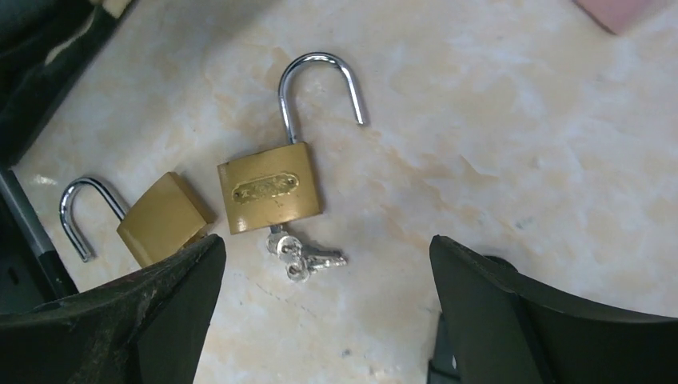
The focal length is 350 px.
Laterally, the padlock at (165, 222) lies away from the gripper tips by 5 inches left.
